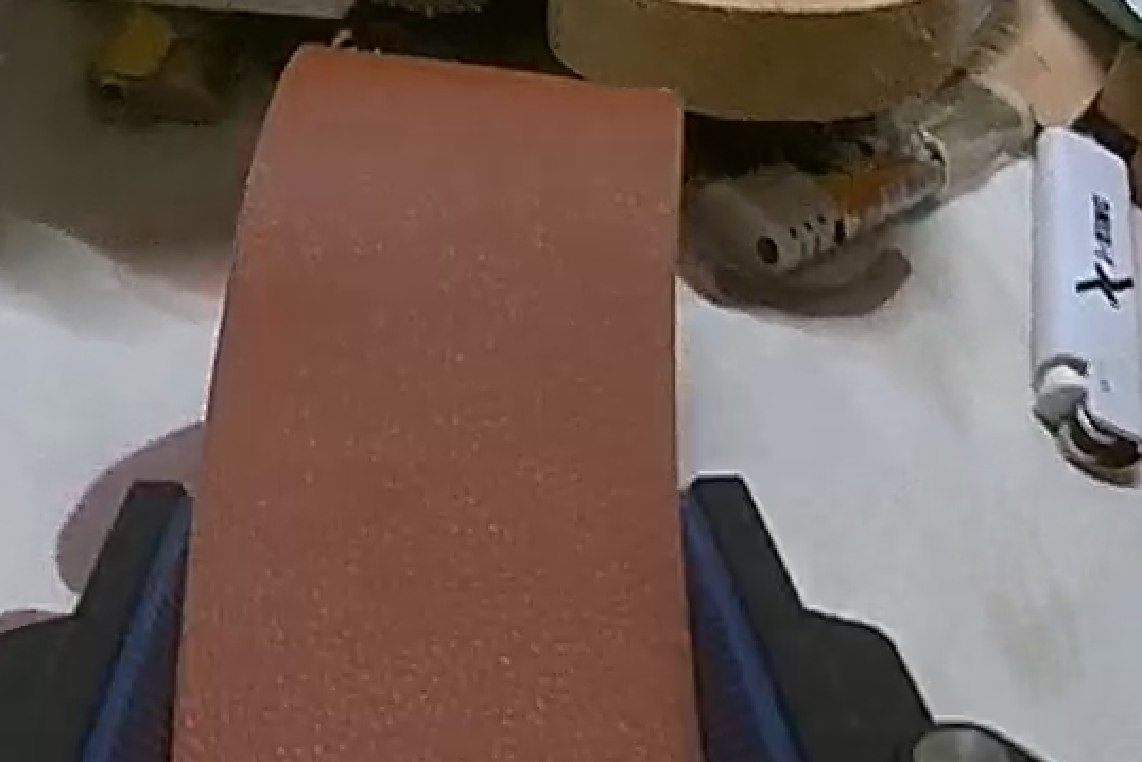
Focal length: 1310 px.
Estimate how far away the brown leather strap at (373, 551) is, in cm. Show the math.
Real size ≈ 4.3 cm
Opposite edges: (187, 564), (681, 531)
Apparent size = √((681 - 187)² + (564 - 531)²) = 495 px
Distance = focal length × real size / apparent size = 1310 × 4.3 / 495 = 11.4 cm
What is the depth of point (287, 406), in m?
0.12
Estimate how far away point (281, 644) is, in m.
0.10
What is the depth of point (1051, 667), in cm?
15.1
